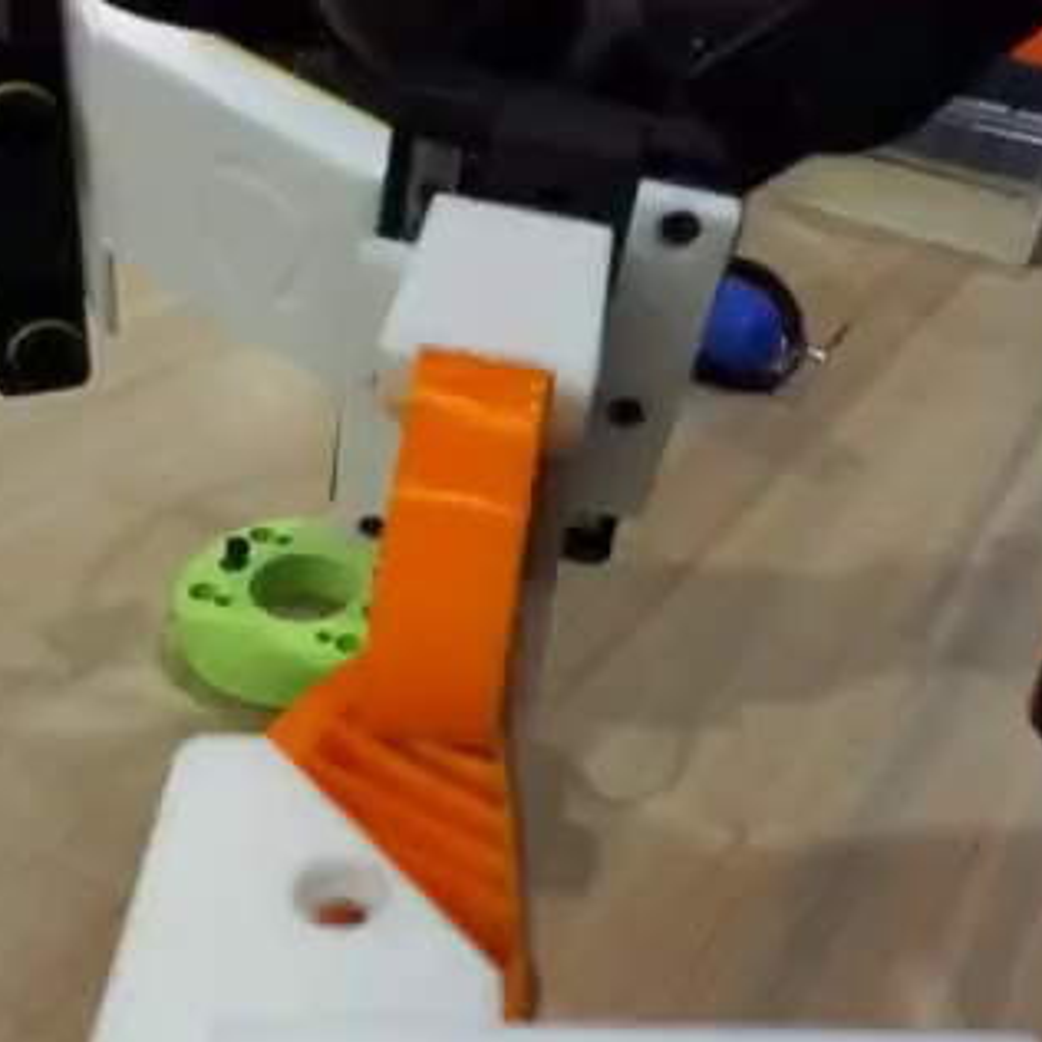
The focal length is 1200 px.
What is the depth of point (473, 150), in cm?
21.8
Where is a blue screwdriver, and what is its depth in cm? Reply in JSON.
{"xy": [746, 321], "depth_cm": 60.0}
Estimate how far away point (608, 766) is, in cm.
39.8
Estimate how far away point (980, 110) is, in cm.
75.2
